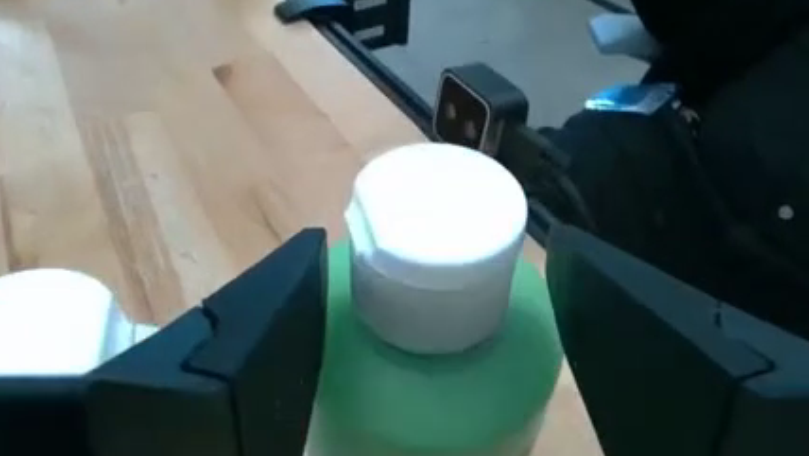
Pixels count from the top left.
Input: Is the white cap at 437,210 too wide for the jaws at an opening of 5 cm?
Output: No.
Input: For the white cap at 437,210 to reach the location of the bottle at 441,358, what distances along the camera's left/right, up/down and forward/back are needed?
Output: 0.1 cm right, 2.4 cm down, 0.3 cm forward.
